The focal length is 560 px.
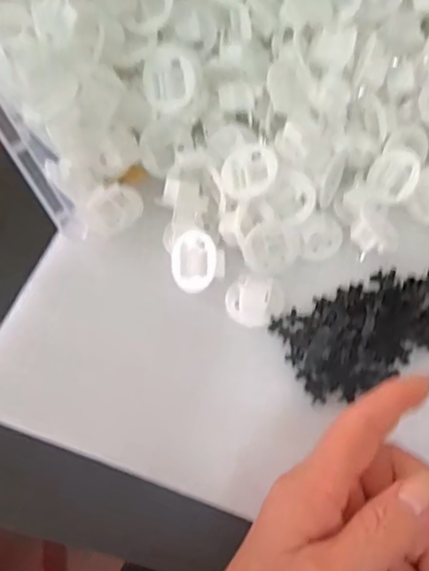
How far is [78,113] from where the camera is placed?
317 mm

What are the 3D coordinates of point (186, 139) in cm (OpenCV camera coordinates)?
(-1.4, -8.5, 34.9)

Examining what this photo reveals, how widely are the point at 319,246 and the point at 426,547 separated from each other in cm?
17.3

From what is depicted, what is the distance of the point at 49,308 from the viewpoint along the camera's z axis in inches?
13.10

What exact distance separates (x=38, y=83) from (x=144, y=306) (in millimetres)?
125

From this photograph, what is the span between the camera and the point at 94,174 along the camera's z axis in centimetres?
33.8

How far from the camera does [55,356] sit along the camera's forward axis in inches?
12.62

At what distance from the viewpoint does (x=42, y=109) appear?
0.317 meters

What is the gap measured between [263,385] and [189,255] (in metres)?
0.084

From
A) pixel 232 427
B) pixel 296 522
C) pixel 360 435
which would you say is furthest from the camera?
pixel 232 427

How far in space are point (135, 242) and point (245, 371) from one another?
103mm

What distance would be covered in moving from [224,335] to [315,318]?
0.168ft

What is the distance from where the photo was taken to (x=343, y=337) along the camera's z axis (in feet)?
0.962

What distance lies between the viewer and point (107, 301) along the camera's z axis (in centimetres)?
33.5

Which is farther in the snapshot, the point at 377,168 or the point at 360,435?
the point at 377,168

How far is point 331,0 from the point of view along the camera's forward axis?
13.36 inches

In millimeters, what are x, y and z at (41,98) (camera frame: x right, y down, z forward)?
(-87, -94, 314)

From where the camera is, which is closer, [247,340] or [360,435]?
[360,435]

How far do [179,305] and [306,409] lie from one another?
0.310ft

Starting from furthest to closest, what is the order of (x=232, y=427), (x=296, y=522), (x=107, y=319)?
(x=107, y=319)
(x=232, y=427)
(x=296, y=522)

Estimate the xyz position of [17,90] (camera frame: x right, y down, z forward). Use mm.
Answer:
(-100, -99, 319)

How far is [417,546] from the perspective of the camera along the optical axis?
22.2 cm
